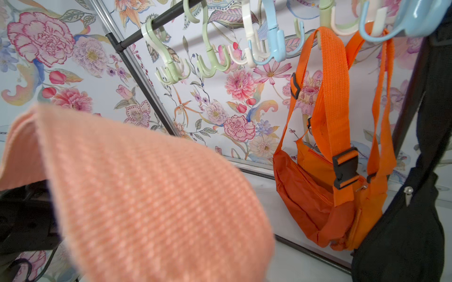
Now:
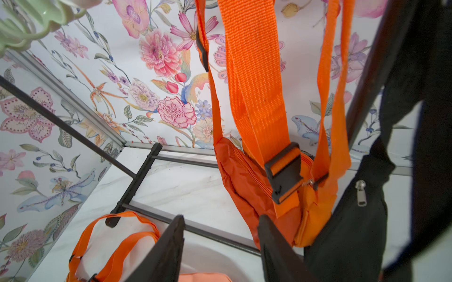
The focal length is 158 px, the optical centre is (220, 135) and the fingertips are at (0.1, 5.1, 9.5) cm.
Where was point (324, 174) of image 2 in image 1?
[375, 171]
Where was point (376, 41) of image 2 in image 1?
[409, 87]
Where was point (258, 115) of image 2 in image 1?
[332, 125]
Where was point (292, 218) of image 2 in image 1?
[346, 212]
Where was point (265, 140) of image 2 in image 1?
[334, 142]
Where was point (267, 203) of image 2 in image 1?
[321, 205]
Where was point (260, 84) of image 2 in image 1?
[336, 106]
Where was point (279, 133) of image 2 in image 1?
[344, 139]
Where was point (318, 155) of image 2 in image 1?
[370, 159]
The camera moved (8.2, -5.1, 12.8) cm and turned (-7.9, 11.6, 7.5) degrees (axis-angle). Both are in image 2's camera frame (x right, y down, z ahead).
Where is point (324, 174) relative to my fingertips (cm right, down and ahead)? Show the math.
In image 1: (375, 171)
Lens distortion: small
With the camera's turn undone = (375, 171) rotated by (7.9, -11.6, -7.5) degrees = (322, 130)
Shift in y = 130 - 174 = -44 px
Pixels from centre = 130 - 135 = -5 px
Depth = (focal length × move down - pixels from centre × move ahead) / shift = (158 × (-5.1) - (-5) × 12.8) / (-44) = (-805.8 - (-64)) / (-44) = -741.8 / (-44) = 16.9 cm
Right of the camera ≈ 11.1 cm
Down from the camera ≈ 4.0 cm
From the fingertips = (right, down, depth) - fingertips = (11.1, 4.0, 16.9) - (0.1, 5.1, 9.5) = (11.0, -1.1, 7.4) cm
Between the fingers? no
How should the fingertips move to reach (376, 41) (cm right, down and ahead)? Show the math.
In image 1: (409, 87)
Lens distortion: small
With the camera's turn undone = (409, 87) rotated by (7.9, -11.6, -7.5) degrees = (346, 54)
Shift in x = 346 - 376 = -30 px
Pixels from centre = 346 - 220 = 126 px
Depth = (focal length × move right - pixels from centre × move ahead) / shift = (158 × 8.2 - 126 × 12.8) / (-30) = (1295.6 - 1612.8) / (-30) = -317.2 / (-30) = 10.6 cm
Right of the camera ≈ 10.5 cm
Down from the camera ≈ -5.9 cm
From the fingertips = (right, down, depth) - fingertips = (10.5, -5.9, 10.6) - (0.1, 5.1, 9.5) = (10.4, -11.0, 1.1) cm
Between the fingers? no
